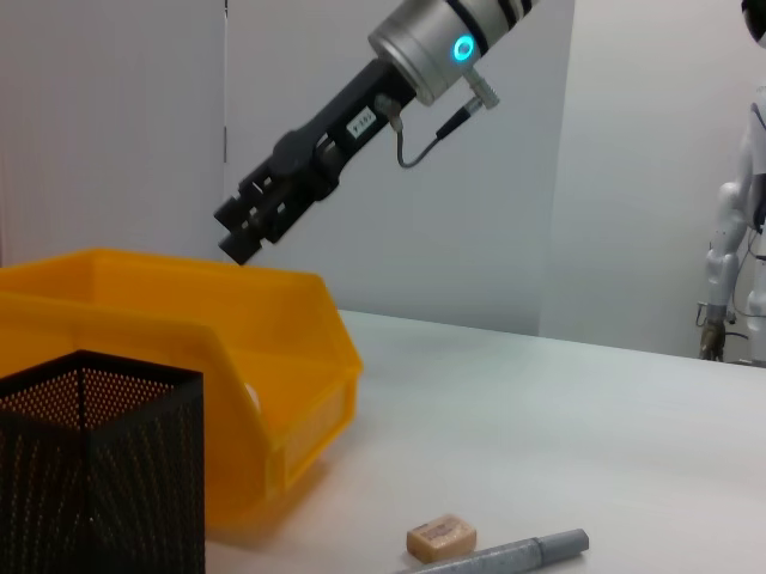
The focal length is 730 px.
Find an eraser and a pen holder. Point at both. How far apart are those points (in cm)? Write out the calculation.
Eraser: at (448, 537), depth ≈ 38.1 cm
Pen holder: at (102, 465), depth ≈ 27.0 cm
Difference in the image plane ≈ 15.2 cm
Depth difference = 38.1 − 27.0 = 11.1 cm
Distance = √(difference in the image plane² + depth difference²) = √(15.2² + 11.1²) = 18.8 cm
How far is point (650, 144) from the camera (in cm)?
245.1
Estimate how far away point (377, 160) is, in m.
0.849
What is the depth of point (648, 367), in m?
0.712
